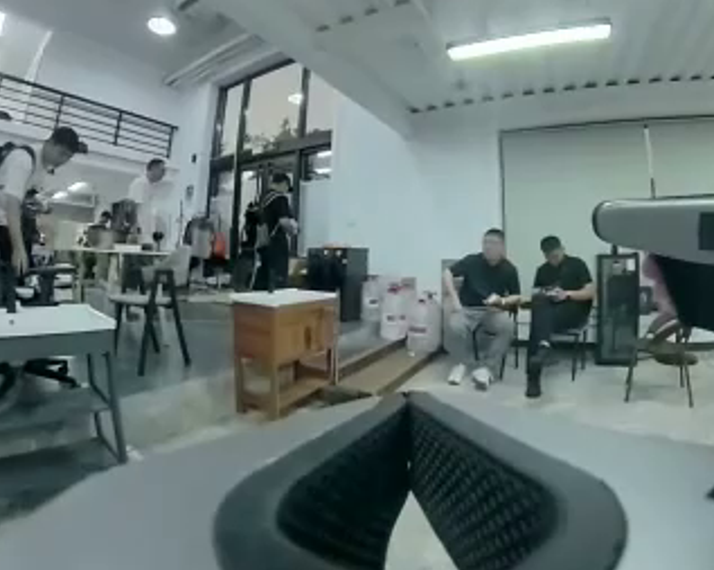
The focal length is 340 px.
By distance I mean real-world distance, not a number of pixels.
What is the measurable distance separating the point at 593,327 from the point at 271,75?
6775 millimetres

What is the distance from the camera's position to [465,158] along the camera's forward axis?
11.859 feet

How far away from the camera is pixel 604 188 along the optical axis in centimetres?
296.3

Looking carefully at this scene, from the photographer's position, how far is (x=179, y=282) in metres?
2.11

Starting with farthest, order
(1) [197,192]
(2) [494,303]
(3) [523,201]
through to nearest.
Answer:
(1) [197,192], (3) [523,201], (2) [494,303]

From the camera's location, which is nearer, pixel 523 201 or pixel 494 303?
pixel 494 303

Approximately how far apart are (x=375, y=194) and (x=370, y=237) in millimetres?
563

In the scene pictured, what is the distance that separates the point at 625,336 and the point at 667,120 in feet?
7.86

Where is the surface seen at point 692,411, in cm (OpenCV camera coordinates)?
(205.8, 92.6, 155.6)

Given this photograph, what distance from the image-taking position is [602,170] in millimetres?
2943

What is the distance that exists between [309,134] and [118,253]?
3.85 metres

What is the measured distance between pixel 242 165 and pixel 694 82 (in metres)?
6.99

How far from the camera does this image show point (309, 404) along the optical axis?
237.3 cm

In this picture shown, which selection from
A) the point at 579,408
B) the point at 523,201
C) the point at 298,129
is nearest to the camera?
the point at 579,408

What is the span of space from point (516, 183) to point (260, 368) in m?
3.19

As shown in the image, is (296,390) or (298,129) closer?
(296,390)

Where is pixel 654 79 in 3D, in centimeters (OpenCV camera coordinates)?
(308.1, -201.4, 230.5)

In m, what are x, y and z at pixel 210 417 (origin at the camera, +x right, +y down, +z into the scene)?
(-0.888, 0.823, 2.024)

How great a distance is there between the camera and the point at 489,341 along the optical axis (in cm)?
273.2

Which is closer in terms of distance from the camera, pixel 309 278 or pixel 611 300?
pixel 611 300

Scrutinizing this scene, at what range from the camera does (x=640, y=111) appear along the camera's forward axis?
2514mm

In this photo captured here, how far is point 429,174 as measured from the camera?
3.86 metres

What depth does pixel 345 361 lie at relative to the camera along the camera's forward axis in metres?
2.71
